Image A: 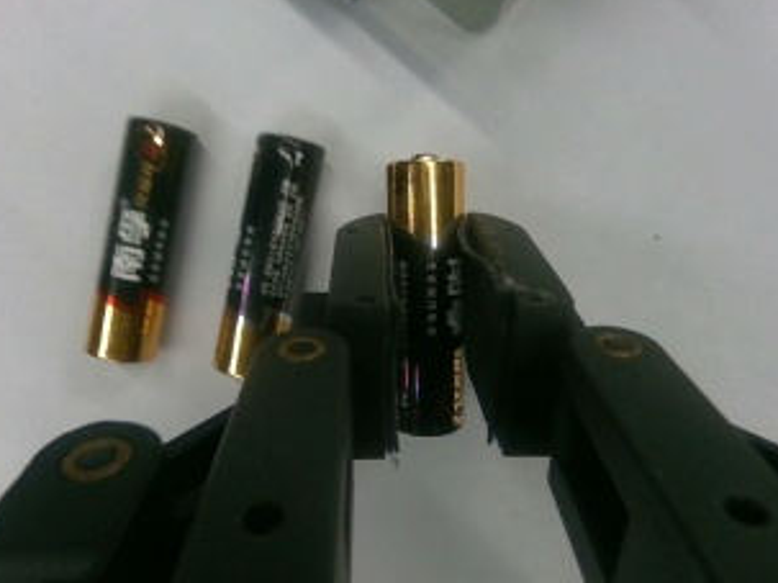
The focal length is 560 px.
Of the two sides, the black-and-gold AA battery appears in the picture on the left.
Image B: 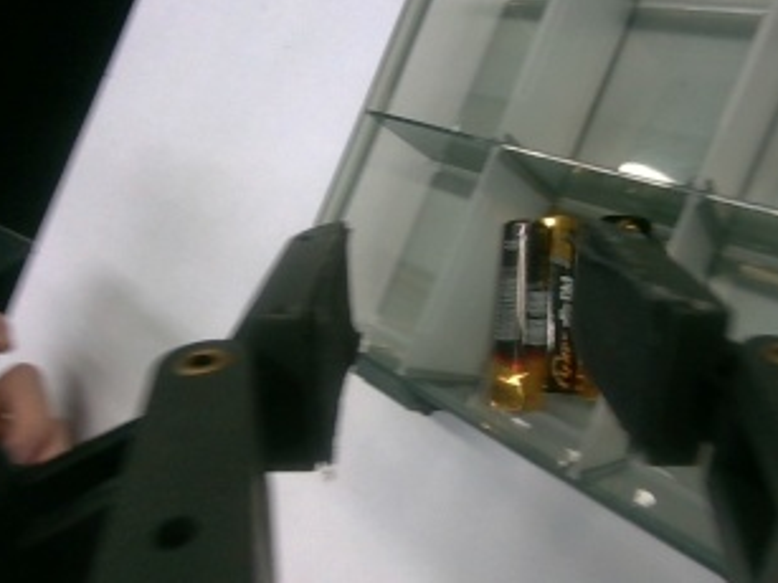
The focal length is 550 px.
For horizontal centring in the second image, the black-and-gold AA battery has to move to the left.
